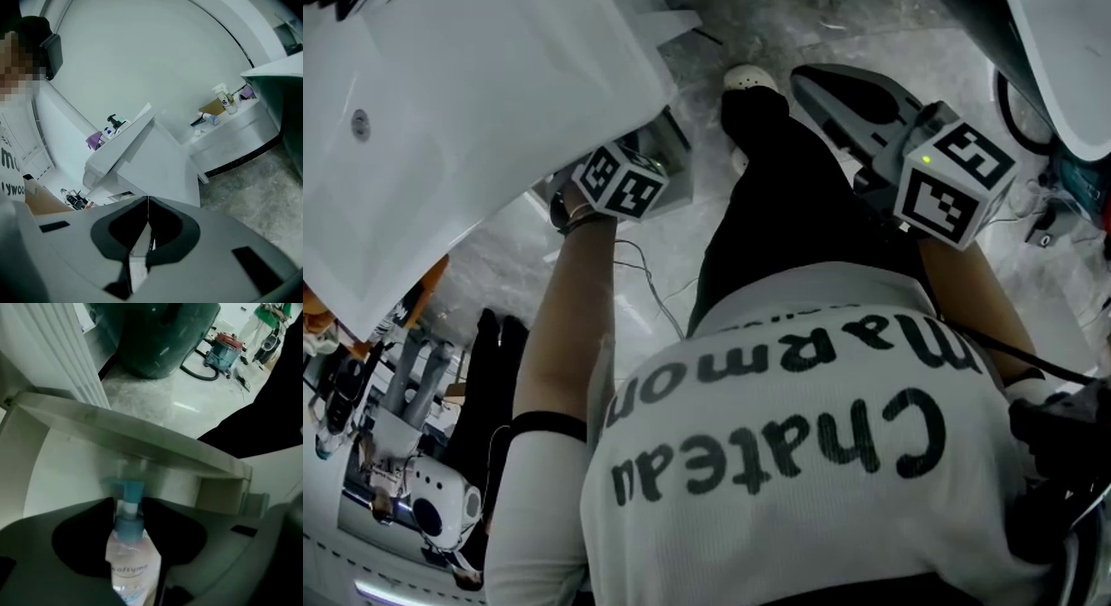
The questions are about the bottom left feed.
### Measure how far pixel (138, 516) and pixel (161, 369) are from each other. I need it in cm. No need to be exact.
Around 87 cm.

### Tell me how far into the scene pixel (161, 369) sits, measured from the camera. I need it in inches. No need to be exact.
Depth: 25 in.

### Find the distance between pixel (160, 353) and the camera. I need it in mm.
It's 454 mm away.

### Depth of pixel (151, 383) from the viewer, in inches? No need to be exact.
I'd estimate 30 in.

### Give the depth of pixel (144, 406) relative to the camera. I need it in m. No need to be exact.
0.71 m or so.

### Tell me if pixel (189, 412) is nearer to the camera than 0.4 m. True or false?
false

